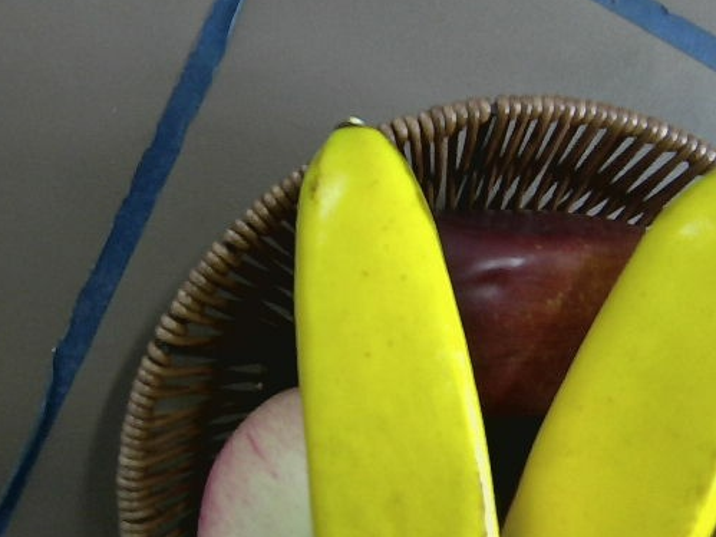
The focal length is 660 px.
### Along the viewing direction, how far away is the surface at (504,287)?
That's 17.3 centimetres.

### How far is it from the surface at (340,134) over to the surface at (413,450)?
That's roughly 7.4 centimetres.

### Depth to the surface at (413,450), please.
Close to 12.8 centimetres.

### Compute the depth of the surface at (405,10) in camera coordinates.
It's roughly 22.0 centimetres from the lens.

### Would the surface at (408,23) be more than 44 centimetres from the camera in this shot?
no

